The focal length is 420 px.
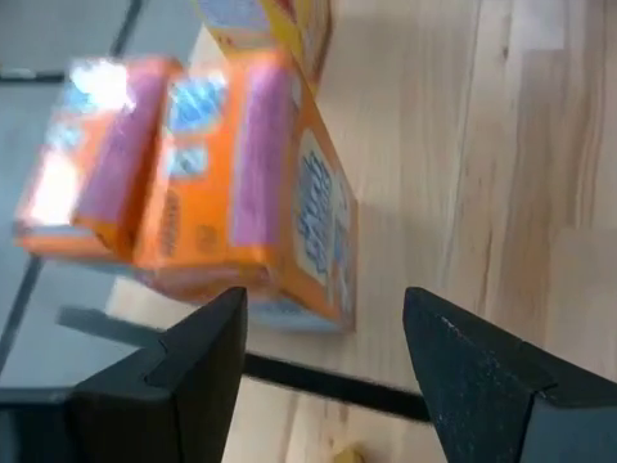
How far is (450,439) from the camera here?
8.2 centimetres

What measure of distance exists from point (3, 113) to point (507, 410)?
2580mm

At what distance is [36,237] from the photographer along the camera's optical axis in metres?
0.125

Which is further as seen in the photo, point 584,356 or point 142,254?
point 584,356

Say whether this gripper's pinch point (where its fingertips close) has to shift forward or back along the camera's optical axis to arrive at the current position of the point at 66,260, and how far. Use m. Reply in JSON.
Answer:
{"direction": "forward", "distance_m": 0.025}

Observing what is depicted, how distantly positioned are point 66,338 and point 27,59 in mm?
1554

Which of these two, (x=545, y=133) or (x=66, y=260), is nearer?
(x=66, y=260)

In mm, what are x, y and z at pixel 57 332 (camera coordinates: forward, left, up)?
(1487, 927, -372)

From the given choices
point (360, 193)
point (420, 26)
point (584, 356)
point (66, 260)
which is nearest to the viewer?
point (66, 260)

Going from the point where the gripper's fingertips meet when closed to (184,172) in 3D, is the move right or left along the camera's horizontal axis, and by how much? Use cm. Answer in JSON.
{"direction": "left", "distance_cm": 4.0}

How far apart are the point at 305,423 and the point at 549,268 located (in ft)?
0.756

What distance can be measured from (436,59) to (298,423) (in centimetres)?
28.9

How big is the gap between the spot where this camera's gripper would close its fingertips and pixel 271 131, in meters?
0.050

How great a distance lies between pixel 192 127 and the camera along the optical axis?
0.385ft

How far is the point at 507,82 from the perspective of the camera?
38.7 centimetres

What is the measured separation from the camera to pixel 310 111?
0.455 ft

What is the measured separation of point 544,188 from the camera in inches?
13.71

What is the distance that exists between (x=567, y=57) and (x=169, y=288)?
414 millimetres

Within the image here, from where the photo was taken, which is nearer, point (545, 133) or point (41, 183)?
point (41, 183)

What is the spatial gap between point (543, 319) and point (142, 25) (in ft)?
7.026

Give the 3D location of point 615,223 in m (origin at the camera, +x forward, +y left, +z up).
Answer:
(0.326, -0.235, 0.006)

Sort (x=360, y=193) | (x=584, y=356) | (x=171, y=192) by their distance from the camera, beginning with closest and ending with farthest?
(x=171, y=192) → (x=360, y=193) → (x=584, y=356)

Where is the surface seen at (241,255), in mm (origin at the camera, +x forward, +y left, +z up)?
(103, 17, -6)

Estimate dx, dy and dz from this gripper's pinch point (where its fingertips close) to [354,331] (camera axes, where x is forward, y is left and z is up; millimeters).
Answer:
(99, -17, -30)

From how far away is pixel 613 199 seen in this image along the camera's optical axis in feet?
1.086

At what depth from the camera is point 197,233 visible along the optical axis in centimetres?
10.8

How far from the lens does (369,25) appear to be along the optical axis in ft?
0.878
